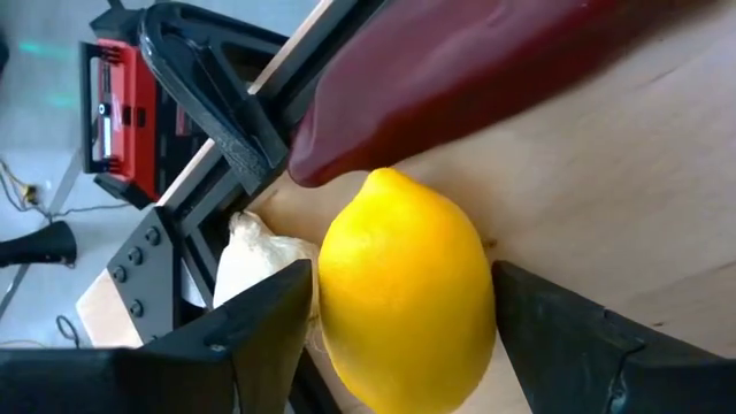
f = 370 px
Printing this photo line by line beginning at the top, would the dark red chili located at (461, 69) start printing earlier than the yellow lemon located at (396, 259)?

Yes.

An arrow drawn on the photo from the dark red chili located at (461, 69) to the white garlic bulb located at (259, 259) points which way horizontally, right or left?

Left.

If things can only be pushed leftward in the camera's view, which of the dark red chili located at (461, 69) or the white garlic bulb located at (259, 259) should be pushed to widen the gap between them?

The white garlic bulb.

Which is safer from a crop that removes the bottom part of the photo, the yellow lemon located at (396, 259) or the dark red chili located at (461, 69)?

The dark red chili.

